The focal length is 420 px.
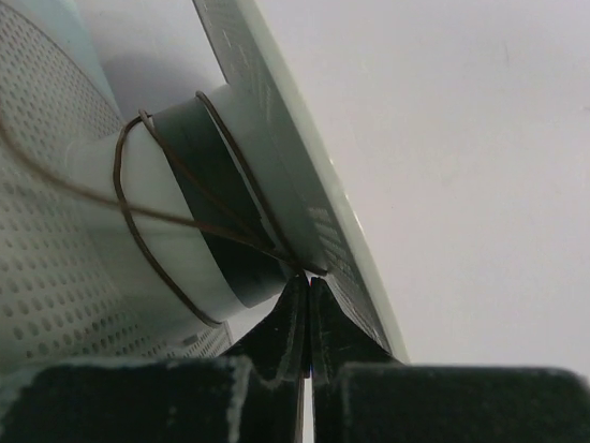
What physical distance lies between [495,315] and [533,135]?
0.117 metres

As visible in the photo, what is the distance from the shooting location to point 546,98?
24.6 centimetres

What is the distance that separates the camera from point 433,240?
0.849 feet

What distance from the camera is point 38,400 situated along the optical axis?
0.105ft

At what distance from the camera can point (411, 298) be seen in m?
0.264

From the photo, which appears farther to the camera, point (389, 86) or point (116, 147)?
point (389, 86)

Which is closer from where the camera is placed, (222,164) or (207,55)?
(222,164)

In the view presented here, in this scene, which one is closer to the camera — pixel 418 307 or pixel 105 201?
pixel 105 201

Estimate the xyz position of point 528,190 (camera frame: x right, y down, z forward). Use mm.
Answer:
(145, -20, 255)

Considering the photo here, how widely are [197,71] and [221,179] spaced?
11.5 centimetres

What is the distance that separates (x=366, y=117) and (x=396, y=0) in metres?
0.066

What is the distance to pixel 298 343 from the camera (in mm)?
86

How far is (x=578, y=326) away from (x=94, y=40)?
348 millimetres

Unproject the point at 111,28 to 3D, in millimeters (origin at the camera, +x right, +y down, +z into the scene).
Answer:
(-102, -107, 236)

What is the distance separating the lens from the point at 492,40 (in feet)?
0.788

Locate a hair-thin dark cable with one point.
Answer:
(122, 186)

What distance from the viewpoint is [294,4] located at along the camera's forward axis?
23.6 cm

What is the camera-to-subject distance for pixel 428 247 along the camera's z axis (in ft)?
0.851
